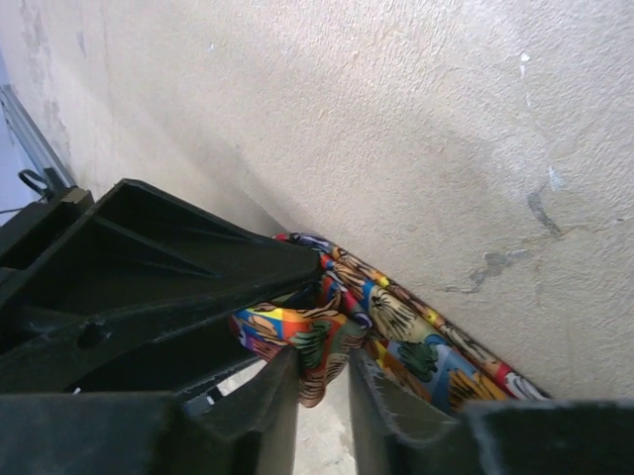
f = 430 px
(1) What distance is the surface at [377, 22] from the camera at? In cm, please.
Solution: 12.1 centimeters
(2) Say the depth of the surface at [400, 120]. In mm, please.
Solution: 125 millimeters
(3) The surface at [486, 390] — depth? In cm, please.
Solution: 12.1 centimeters
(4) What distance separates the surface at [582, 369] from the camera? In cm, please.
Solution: 10.5 centimeters
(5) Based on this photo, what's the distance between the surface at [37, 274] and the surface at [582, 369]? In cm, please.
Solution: 15.2 centimeters
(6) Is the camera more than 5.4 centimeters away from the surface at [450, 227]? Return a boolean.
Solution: true
